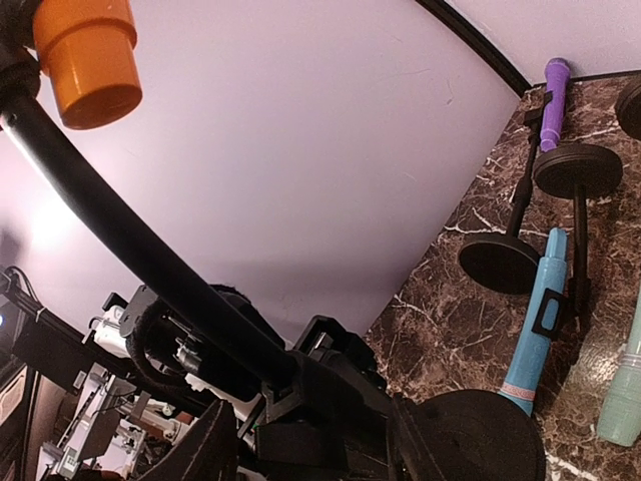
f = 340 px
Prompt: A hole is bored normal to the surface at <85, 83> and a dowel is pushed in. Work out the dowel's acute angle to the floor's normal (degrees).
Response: 86 degrees

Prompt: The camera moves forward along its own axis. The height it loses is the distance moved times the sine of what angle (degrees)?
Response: 15 degrees

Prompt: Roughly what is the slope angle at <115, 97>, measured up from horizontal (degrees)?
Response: 34 degrees

